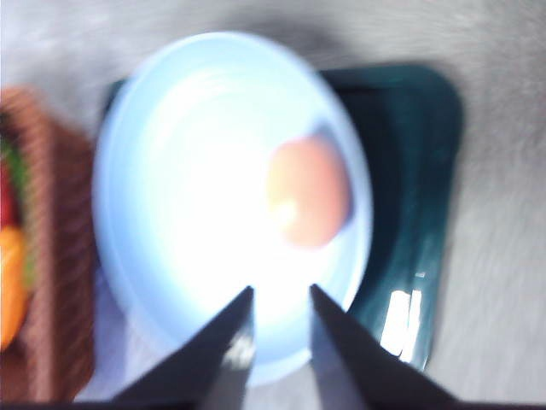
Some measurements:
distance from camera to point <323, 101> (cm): 17
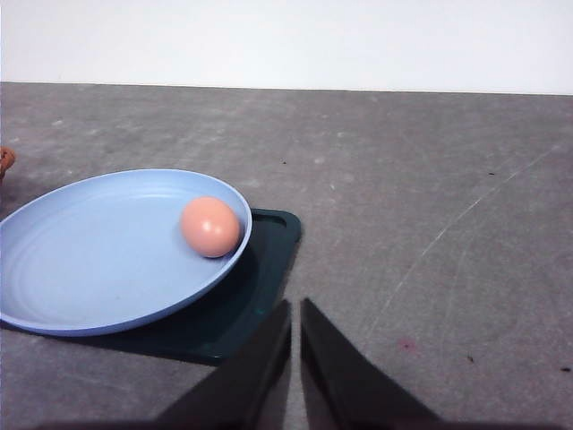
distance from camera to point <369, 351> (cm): 25
